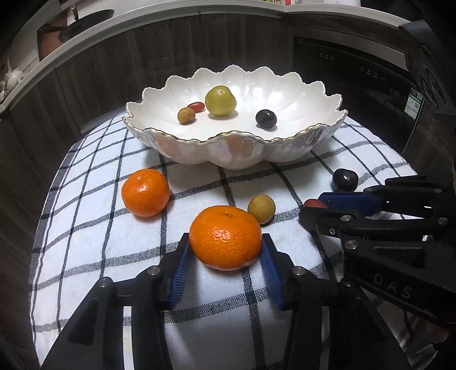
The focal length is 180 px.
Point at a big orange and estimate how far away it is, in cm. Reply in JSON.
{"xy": [225, 235], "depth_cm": 9.4}
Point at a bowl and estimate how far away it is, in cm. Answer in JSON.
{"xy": [231, 141], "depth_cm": 10.7}
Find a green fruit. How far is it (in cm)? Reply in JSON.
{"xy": [219, 100], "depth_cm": 22.4}
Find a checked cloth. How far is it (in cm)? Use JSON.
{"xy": [225, 323], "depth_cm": 8.9}
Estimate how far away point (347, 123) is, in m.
0.238
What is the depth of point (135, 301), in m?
0.054
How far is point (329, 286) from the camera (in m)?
0.064
